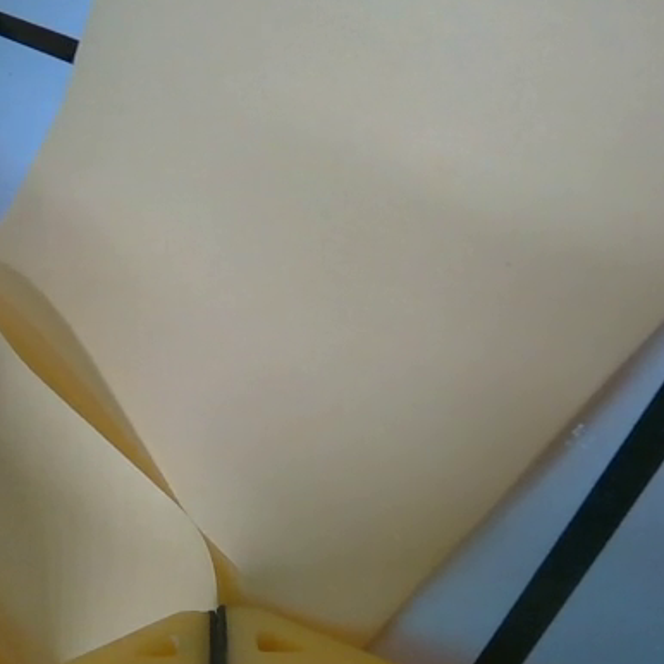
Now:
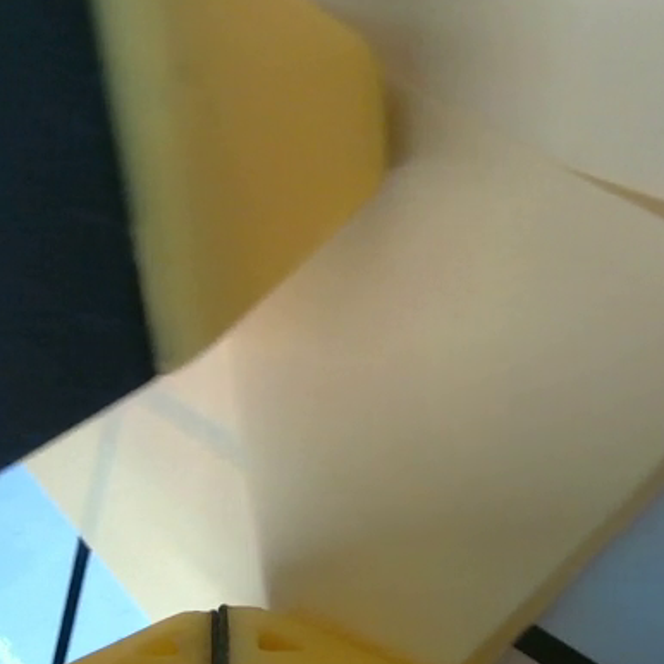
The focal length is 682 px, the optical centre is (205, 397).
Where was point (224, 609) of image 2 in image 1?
on the gripper
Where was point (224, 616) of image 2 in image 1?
on the gripper
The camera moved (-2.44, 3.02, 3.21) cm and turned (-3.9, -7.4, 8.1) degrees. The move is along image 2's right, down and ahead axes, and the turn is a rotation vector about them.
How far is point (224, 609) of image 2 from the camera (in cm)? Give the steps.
Same point in image 1: it moves with the camera, so can't triangulate
Depth by eye ≈ 8.9 cm
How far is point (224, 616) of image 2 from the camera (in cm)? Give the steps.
Same point in image 1: it moves with the camera, so can't triangulate
Depth by eye ≈ 8.6 cm
